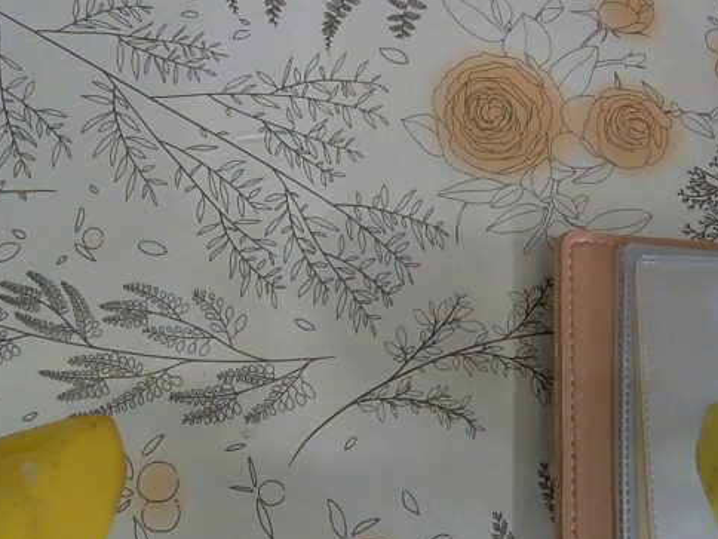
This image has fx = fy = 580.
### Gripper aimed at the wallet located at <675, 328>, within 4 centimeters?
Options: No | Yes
No

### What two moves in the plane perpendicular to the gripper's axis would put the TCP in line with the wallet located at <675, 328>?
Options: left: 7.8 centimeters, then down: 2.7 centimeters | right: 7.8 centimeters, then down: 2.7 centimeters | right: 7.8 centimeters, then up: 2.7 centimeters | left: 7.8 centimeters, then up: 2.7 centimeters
right: 7.8 centimeters, then down: 2.7 centimeters

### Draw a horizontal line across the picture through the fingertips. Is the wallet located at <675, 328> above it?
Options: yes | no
yes

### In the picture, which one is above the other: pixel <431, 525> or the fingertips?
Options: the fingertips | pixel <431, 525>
the fingertips

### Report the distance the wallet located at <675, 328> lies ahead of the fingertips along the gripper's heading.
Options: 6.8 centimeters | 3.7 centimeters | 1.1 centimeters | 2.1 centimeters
6.8 centimeters

